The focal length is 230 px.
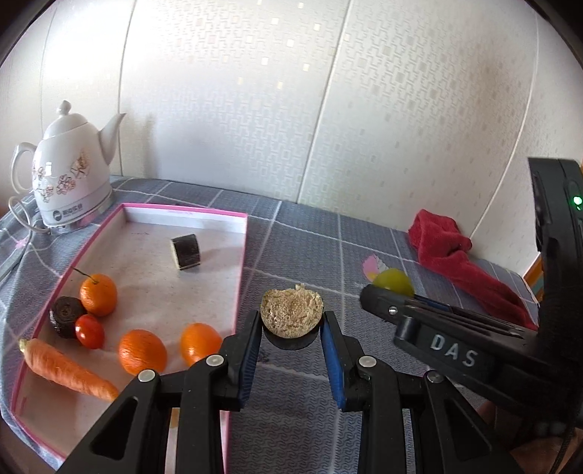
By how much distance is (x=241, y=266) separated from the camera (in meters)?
0.210

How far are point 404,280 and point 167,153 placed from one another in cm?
42.4

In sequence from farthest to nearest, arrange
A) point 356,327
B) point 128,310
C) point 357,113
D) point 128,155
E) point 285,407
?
point 128,155 > point 357,113 > point 356,327 > point 128,310 > point 285,407

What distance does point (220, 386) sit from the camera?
0.207 feet

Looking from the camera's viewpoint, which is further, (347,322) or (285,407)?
(347,322)

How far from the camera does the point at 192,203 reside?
337 millimetres

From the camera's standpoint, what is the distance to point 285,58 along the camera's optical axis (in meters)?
0.268

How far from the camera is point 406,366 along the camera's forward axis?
18.3cm

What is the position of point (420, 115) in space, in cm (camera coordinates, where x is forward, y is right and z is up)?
(29.2, 20.6, 20.1)

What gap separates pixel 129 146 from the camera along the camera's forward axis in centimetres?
35.6

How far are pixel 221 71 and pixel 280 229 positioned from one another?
27.3cm

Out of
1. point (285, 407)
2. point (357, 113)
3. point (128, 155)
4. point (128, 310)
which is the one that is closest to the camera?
point (285, 407)

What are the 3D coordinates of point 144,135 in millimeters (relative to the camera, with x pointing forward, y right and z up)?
(345, -279, 201)

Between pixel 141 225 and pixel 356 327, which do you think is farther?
pixel 141 225

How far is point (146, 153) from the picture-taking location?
366 millimetres

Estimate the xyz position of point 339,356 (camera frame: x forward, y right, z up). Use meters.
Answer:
(0.078, 0.018, -0.045)

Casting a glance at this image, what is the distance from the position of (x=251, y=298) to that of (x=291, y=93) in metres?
0.295

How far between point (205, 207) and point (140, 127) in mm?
228

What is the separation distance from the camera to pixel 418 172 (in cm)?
34.7

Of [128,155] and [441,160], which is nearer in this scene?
[441,160]

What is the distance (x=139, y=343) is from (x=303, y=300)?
116 mm

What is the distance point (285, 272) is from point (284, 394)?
138mm

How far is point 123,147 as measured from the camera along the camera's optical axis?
35.6 centimetres
